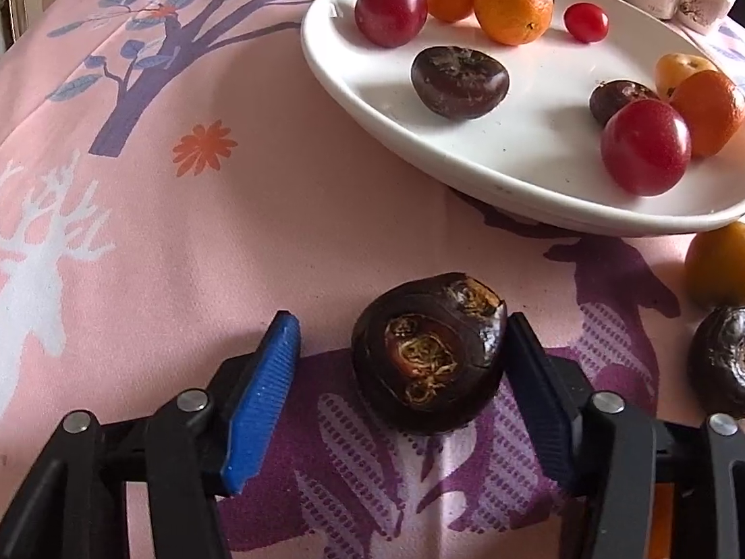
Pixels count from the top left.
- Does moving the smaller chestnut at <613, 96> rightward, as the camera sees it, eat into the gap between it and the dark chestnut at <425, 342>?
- no
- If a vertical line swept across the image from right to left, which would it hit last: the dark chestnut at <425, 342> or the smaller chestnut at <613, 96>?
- the dark chestnut
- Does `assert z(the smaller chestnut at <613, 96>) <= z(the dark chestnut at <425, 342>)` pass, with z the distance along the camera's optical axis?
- no
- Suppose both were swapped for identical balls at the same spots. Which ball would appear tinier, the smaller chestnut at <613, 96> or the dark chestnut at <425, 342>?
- the smaller chestnut
